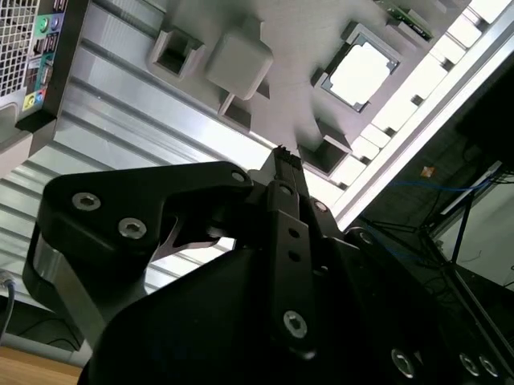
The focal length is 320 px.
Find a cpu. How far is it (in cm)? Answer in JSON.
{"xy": [361, 72], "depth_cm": 28.4}
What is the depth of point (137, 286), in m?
0.078
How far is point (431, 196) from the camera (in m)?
1.389
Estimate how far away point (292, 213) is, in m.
0.112
